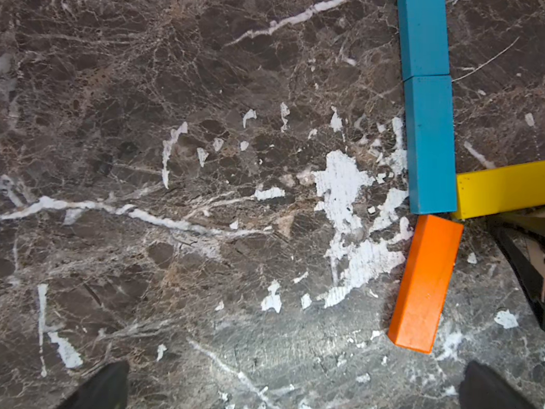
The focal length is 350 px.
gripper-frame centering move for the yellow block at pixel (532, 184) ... Right: 17.3 cm, then down: 2.4 cm.
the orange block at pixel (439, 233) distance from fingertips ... 18.5 cm.
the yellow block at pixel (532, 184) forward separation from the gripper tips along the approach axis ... 16.4 cm.
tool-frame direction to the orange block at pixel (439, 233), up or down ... Down.
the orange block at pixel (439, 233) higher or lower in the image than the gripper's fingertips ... Higher.
